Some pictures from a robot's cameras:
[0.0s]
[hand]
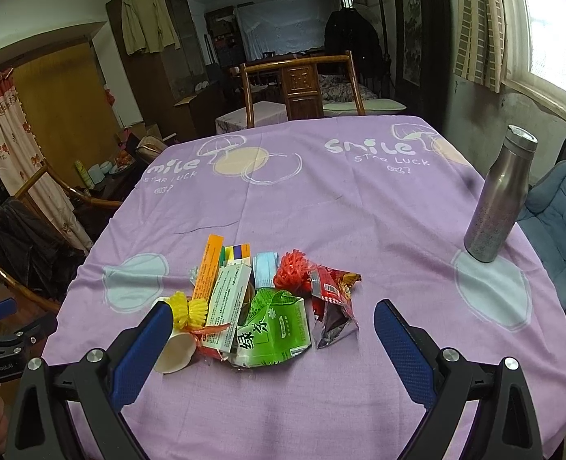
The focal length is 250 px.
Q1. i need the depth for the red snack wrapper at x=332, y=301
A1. 24.2 centimetres.

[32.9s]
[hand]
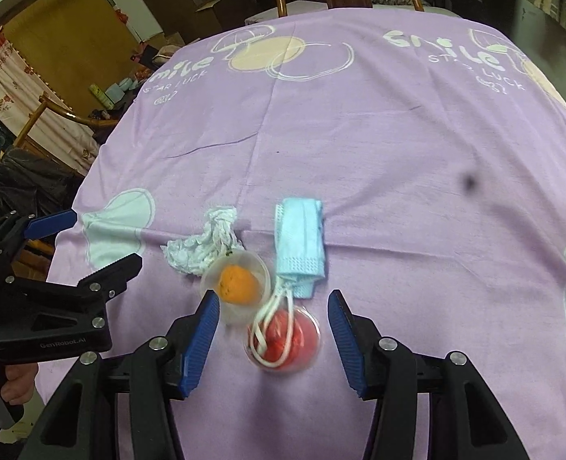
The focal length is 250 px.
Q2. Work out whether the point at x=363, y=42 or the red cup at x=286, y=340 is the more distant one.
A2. The point at x=363, y=42.

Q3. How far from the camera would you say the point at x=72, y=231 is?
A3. 30.7 centimetres.

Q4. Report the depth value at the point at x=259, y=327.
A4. 15.9 centimetres.

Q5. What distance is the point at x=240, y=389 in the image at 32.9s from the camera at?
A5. 17.0 centimetres.

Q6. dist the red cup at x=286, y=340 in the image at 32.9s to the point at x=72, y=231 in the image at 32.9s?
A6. 39.3 centimetres.

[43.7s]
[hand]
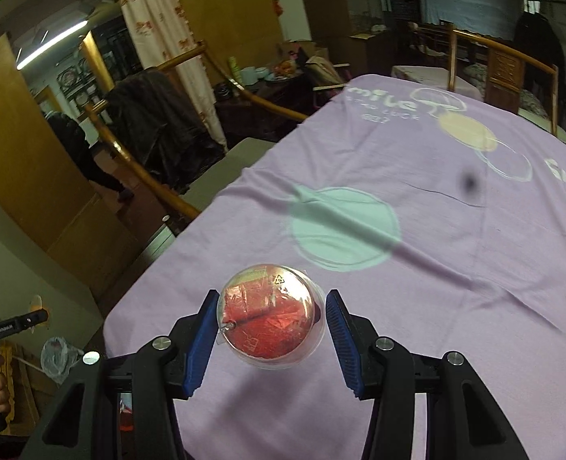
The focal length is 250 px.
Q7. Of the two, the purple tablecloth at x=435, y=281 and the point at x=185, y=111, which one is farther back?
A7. The point at x=185, y=111.

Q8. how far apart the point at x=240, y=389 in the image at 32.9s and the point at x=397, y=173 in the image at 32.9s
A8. 23.2 centimetres.

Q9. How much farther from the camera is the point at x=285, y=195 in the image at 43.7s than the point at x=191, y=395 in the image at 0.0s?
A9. 11.5 centimetres.

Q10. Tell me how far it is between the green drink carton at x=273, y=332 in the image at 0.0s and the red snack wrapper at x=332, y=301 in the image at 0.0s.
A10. 6.9 centimetres.

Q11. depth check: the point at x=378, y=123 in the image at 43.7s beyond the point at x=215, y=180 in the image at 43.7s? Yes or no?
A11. No.

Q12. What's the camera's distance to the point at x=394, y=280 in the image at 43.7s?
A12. 26.2 centimetres.

